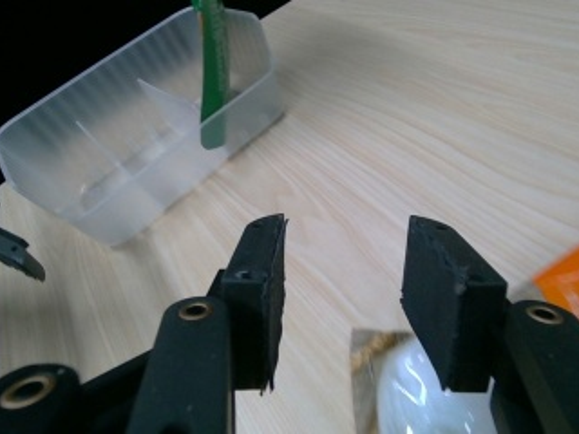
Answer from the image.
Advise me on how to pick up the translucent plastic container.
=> Grip it gently by one thin wall and keep it level so that nothing inside falls out.
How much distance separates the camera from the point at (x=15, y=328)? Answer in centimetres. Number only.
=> 33.0
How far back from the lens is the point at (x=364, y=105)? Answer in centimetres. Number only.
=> 36.0
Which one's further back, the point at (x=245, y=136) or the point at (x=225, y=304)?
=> point at (x=245, y=136)
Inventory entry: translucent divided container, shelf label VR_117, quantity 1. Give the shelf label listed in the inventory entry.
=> VR_117
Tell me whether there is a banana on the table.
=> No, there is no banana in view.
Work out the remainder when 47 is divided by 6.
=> The remainder is 5, because 6 times 7 is 42 and 47 minus 42 is 5.
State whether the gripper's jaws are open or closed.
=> Open
